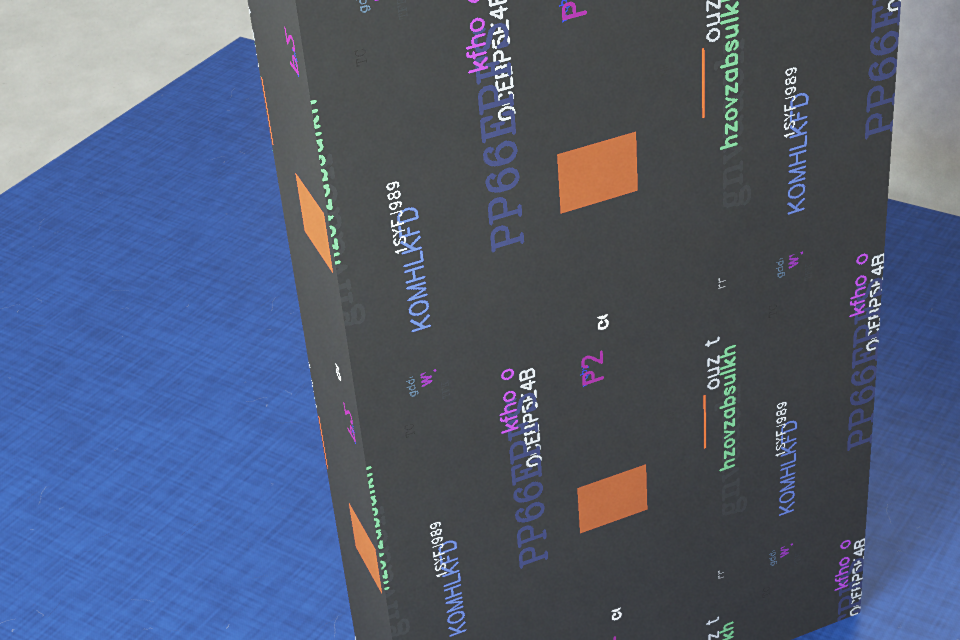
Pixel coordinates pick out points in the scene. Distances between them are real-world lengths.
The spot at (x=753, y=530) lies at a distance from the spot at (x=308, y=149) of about 233 millimeters.
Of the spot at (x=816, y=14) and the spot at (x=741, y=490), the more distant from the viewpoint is the spot at (x=741, y=490).
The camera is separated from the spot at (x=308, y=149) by 479 millimeters.
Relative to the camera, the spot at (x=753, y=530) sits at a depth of 620 millimeters.
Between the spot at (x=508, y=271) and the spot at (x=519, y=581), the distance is 123 millimeters.
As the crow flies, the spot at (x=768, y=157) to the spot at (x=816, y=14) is 46 millimeters.
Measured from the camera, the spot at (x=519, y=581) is 586 millimeters away.
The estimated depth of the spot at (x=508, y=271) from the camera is 516 millimeters.
